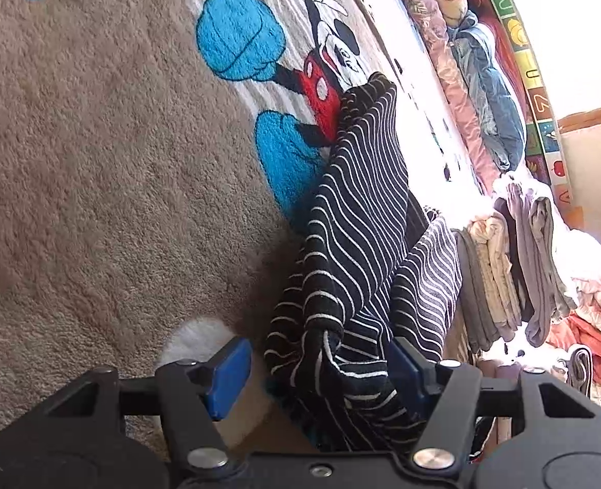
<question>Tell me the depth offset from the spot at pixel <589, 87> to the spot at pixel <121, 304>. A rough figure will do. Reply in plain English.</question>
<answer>Just about -1.21 m.</answer>
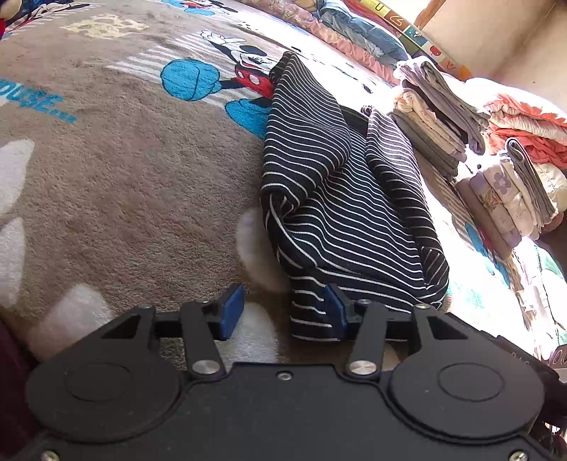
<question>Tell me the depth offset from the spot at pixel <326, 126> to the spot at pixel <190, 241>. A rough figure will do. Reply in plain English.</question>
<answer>Just about -0.14 m.</answer>
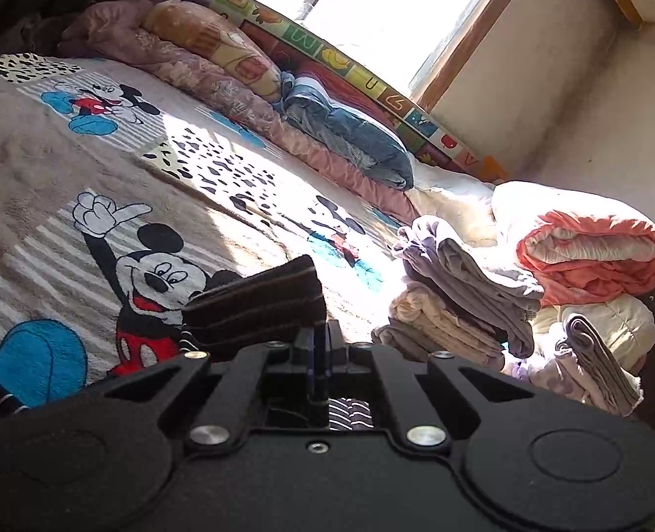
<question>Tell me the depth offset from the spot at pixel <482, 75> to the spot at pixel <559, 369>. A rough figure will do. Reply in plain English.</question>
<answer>Just about -1.05 m.</answer>
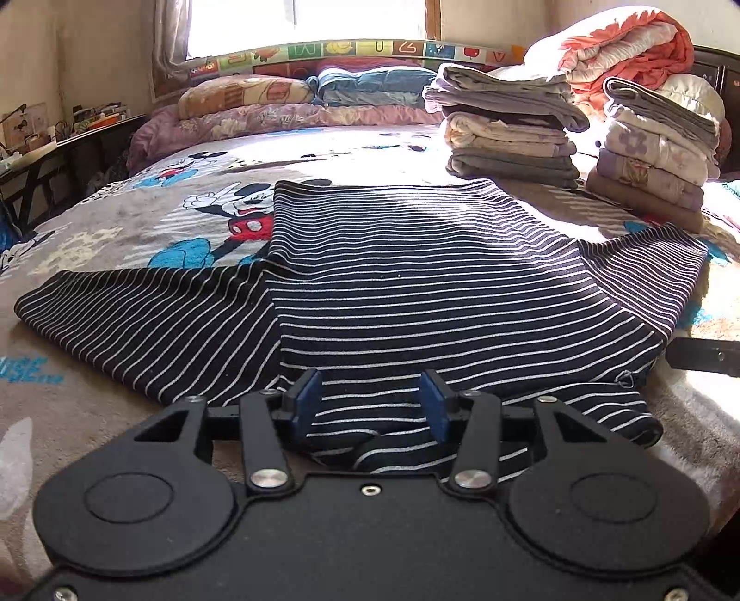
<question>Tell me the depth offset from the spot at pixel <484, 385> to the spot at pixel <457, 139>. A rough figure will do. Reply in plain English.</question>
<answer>Just about 0.34 m.</answer>
